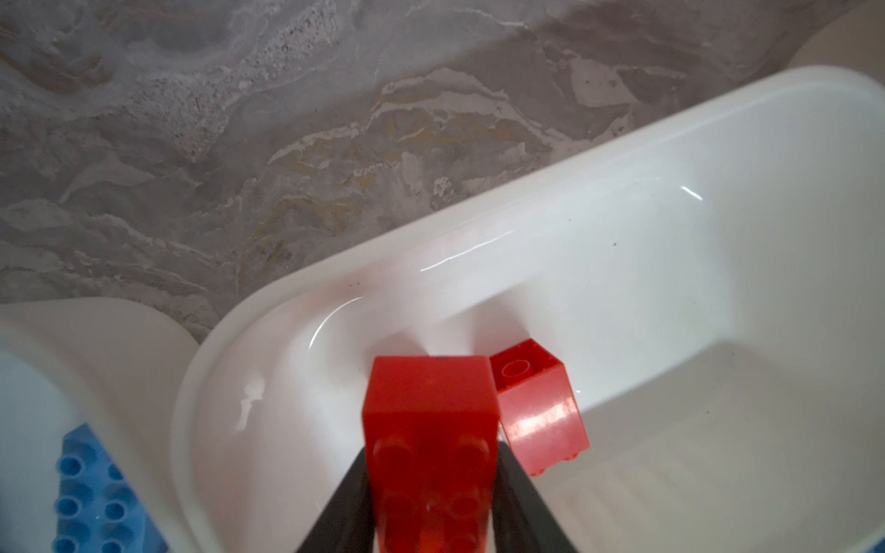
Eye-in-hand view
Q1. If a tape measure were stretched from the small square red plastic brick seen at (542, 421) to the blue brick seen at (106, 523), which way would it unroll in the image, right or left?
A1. left

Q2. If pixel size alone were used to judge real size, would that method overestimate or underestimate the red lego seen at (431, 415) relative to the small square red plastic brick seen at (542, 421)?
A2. overestimate

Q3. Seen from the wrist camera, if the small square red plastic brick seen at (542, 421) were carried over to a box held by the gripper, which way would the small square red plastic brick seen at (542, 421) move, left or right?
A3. left

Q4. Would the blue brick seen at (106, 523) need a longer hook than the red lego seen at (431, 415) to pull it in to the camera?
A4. yes

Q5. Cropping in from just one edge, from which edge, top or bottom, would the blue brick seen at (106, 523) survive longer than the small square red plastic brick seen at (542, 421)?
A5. top

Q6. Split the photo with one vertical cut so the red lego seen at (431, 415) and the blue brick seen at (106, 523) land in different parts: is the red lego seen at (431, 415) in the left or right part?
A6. right

